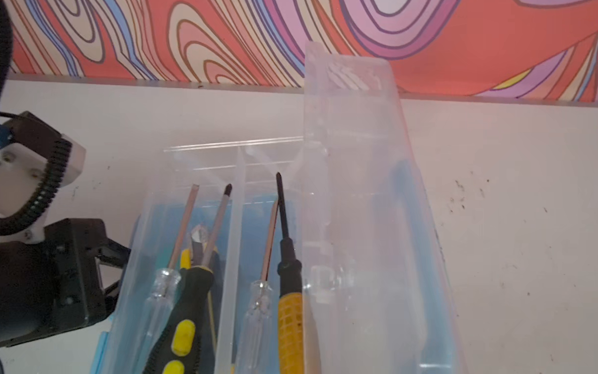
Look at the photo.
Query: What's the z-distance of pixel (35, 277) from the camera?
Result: Around 214 millimeters.
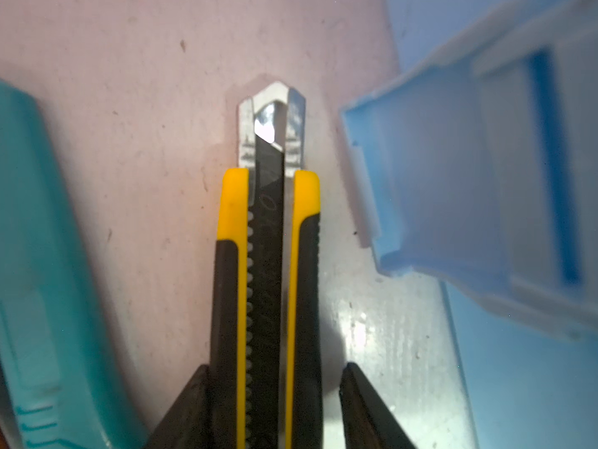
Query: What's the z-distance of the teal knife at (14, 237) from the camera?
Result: Around 72 millimeters.
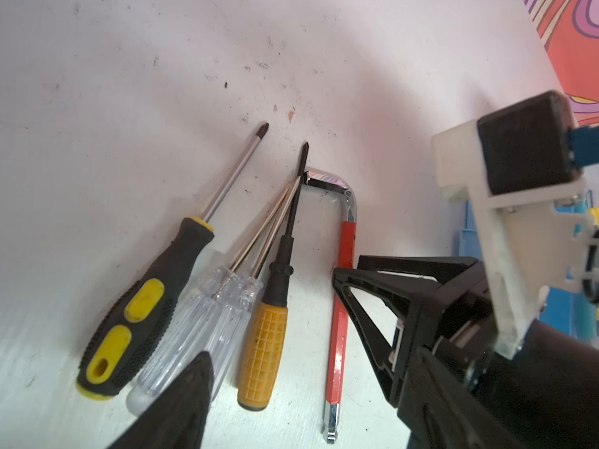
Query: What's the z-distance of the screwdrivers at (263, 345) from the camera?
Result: Around 162 millimeters.
